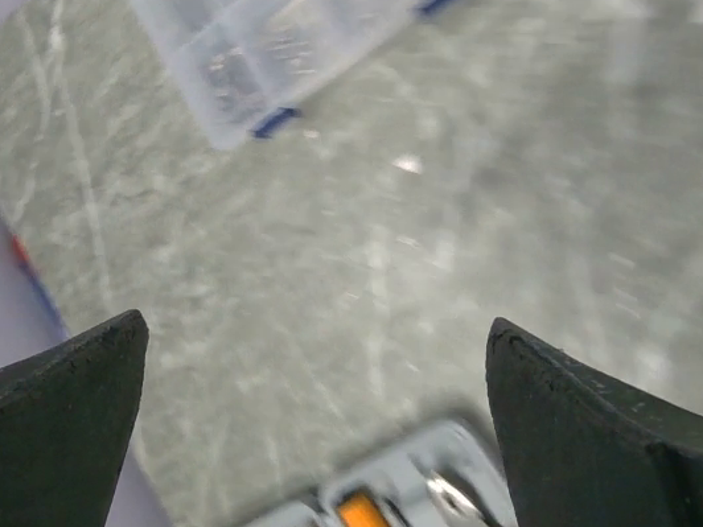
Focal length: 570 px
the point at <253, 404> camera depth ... 0.43 m.
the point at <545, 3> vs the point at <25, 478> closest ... The point at <25, 478>.
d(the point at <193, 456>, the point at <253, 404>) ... 0.08 m.
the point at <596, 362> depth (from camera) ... 0.34 m.
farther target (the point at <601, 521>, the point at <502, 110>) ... The point at <502, 110>.
